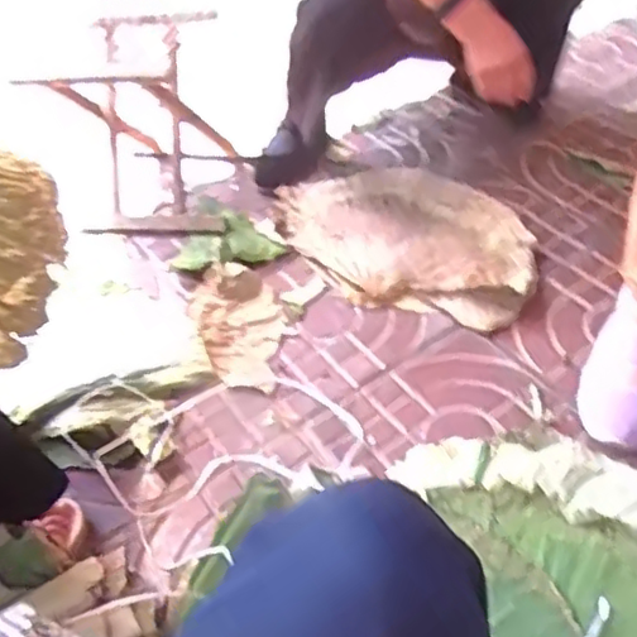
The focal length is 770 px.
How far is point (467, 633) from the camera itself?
39.8cm

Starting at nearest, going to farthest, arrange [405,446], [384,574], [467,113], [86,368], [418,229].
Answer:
1. [384,574]
2. [405,446]
3. [86,368]
4. [418,229]
5. [467,113]

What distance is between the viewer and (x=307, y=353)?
114.6 cm

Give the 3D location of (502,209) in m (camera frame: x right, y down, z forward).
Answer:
(0.314, -0.186, 1.305)

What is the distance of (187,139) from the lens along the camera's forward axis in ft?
4.87

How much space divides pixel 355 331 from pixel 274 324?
0.12m

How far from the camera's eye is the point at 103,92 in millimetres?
1358

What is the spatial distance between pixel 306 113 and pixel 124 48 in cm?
32.4

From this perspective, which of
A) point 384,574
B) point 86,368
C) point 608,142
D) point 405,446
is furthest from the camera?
point 608,142

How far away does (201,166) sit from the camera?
1.56 meters

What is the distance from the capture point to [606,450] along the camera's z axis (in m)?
0.96

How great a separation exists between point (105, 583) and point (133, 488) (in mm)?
197

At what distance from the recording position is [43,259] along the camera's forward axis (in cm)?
102.5

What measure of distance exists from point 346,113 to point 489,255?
50.9 cm

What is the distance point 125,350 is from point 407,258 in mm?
454

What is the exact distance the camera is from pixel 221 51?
149.7 centimetres

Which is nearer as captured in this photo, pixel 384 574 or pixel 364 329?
pixel 384 574

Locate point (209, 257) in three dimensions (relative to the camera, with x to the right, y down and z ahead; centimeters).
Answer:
(-18.4, -10.3, 132.5)

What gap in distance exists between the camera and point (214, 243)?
1.35 meters

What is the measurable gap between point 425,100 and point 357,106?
0.15 m

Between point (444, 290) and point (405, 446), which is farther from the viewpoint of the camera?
point (444, 290)

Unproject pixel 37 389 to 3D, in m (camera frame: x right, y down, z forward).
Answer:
(-0.388, 0.100, 1.088)

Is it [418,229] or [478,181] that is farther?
[478,181]
